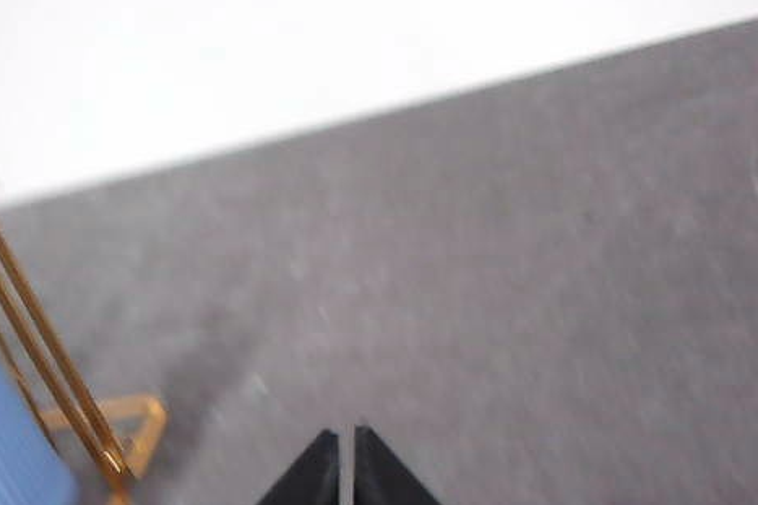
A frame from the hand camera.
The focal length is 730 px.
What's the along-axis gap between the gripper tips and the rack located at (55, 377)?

17.7 cm

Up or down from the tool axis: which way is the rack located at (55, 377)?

down

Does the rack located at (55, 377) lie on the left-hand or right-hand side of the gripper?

left

